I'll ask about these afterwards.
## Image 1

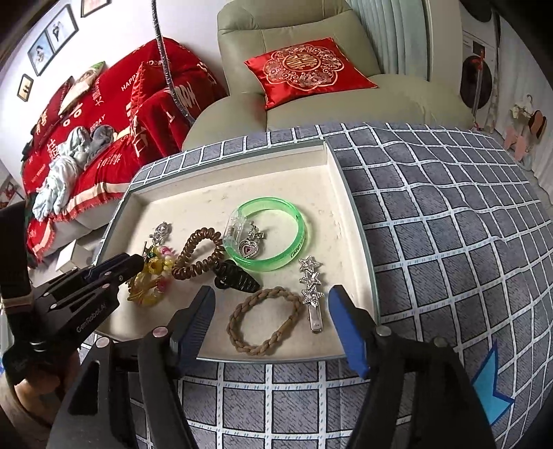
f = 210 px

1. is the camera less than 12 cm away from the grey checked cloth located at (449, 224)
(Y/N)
N
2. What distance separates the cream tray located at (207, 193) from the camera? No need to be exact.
26 cm
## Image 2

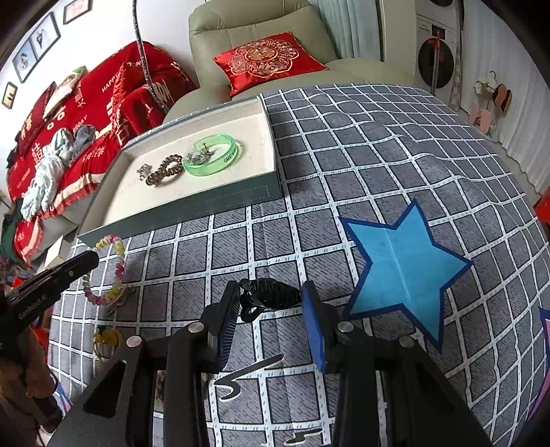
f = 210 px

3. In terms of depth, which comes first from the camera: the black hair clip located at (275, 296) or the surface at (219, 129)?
The black hair clip located at (275, 296)
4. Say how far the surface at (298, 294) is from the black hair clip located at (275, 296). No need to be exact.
2 cm
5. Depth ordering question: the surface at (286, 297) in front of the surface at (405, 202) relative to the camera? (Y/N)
Y
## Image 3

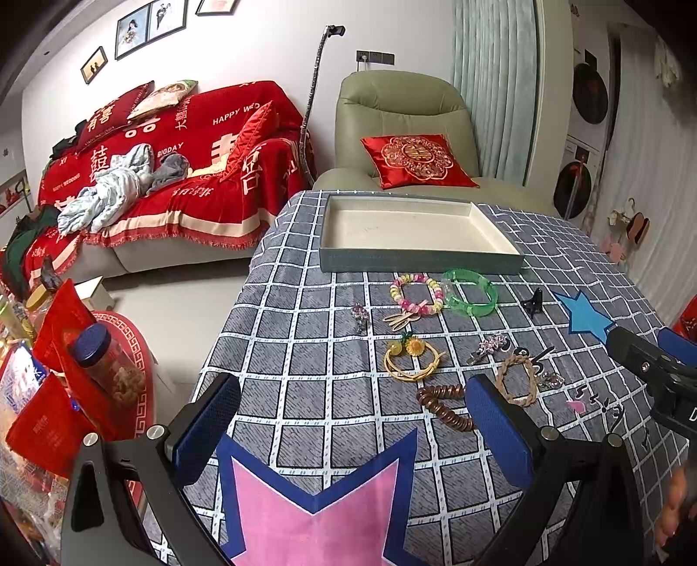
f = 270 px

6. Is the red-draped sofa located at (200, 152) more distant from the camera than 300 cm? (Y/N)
N
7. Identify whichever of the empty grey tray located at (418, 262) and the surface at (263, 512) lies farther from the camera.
The empty grey tray located at (418, 262)
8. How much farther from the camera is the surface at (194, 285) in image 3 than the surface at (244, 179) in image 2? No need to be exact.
102 cm
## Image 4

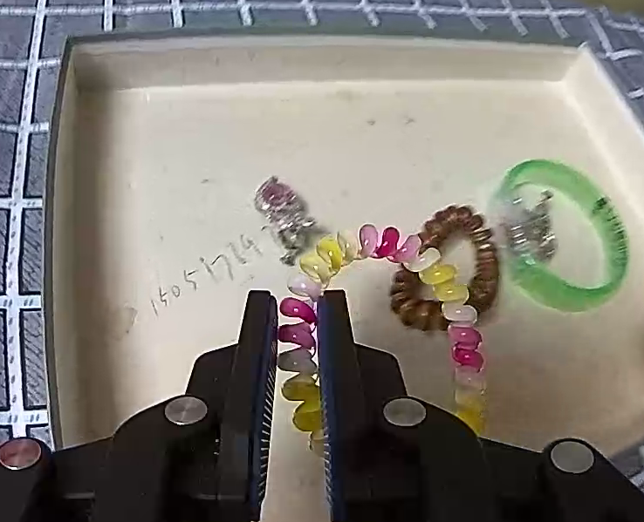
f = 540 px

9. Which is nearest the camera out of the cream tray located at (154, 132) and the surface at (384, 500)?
The surface at (384, 500)
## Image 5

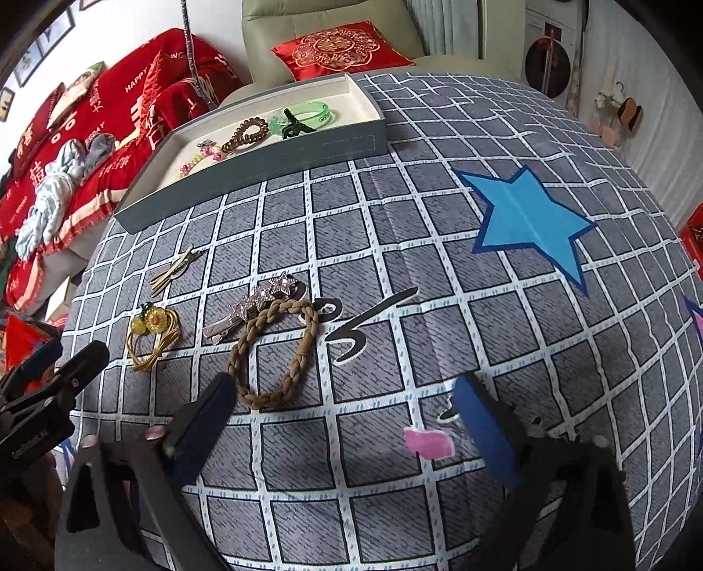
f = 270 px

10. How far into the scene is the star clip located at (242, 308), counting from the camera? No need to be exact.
15 cm
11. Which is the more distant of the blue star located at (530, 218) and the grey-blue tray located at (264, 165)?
The grey-blue tray
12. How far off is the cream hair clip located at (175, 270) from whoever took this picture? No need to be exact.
18 cm
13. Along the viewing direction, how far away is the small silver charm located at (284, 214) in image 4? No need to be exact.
20 cm
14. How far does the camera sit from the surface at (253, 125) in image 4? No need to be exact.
23 cm
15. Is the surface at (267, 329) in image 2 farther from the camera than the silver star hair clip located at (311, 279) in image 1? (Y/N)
N
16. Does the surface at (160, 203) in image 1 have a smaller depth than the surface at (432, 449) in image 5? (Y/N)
N
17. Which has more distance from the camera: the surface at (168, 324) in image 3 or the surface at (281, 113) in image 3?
The surface at (281, 113) in image 3
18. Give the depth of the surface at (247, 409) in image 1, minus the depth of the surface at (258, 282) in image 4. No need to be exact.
-8 cm
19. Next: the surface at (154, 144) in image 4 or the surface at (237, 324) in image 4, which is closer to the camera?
The surface at (237, 324) in image 4
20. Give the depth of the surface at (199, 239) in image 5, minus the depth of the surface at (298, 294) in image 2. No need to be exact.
7 cm
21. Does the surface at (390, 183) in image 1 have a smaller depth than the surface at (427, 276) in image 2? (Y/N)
N
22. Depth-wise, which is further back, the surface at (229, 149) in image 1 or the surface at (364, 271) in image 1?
The surface at (229, 149) in image 1
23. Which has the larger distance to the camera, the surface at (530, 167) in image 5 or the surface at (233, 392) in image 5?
The surface at (530, 167) in image 5
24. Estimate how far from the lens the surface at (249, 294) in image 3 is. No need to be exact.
29 cm
